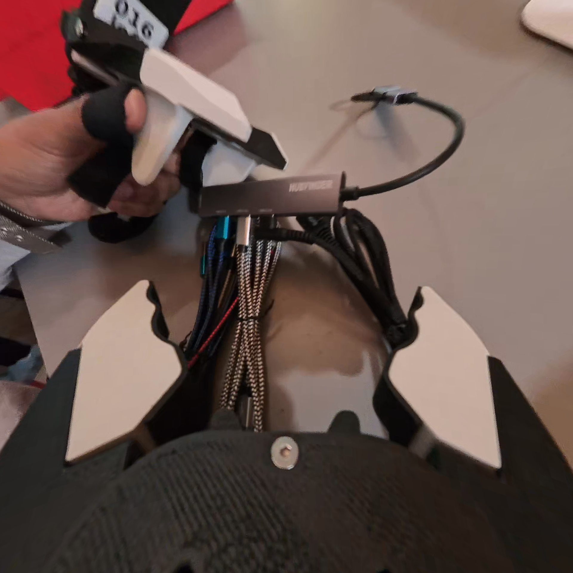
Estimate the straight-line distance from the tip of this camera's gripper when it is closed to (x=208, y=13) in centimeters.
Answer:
34.6

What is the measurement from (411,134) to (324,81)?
0.329 ft

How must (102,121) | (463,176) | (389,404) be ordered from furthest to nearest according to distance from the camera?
(463,176) → (102,121) → (389,404)

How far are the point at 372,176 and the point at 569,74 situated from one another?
0.571 feet

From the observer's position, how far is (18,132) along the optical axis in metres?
0.134

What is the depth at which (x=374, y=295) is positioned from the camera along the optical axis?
0.450 ft

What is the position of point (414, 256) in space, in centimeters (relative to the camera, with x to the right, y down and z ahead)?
(8.8, -2.1, 16.6)

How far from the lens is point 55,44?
232mm

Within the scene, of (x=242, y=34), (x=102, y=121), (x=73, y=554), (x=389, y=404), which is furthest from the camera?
(x=242, y=34)

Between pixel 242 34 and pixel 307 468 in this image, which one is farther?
pixel 242 34

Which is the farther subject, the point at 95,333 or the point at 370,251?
the point at 370,251

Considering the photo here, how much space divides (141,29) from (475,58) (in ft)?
0.876

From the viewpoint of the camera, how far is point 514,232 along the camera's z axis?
0.160 metres

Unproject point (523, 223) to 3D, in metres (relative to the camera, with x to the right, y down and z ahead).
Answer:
(0.158, -0.042, 0.161)

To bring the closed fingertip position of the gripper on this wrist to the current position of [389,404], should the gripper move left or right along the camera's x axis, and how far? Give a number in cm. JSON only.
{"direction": "right", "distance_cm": 3.0}

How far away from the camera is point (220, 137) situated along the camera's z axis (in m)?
0.155

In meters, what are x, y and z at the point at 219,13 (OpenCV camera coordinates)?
(-0.079, -0.320, 0.282)

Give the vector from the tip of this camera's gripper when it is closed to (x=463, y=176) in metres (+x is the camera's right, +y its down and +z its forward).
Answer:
(0.130, -0.074, 0.032)

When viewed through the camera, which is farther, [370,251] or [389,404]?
[370,251]

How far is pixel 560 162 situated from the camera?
169 millimetres

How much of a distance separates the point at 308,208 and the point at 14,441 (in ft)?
0.416

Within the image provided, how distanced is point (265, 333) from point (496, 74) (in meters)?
0.282

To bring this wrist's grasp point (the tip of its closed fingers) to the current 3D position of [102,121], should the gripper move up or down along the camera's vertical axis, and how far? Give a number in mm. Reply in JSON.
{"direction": "up", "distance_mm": 75}

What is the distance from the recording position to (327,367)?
15.3 cm

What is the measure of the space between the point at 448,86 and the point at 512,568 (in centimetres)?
28.7

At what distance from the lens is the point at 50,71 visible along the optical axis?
0.245 m

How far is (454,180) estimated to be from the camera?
177 millimetres
